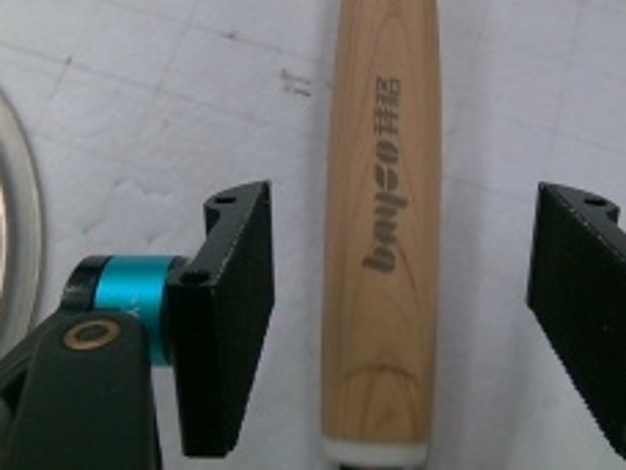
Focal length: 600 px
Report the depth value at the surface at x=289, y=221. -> 13.7 cm
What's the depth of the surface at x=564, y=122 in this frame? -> 14.2 cm
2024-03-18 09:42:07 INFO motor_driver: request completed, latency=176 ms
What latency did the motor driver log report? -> 176 ms
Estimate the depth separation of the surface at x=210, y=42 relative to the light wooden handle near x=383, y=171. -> 3.3 cm
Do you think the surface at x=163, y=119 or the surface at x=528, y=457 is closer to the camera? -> the surface at x=528, y=457
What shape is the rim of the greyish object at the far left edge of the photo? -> Curved, like part of a circle
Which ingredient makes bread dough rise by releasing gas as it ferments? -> Yeast
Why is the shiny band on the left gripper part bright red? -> The shiny band is not red; it is teal blue.
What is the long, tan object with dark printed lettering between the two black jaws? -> It is a wooden handle.
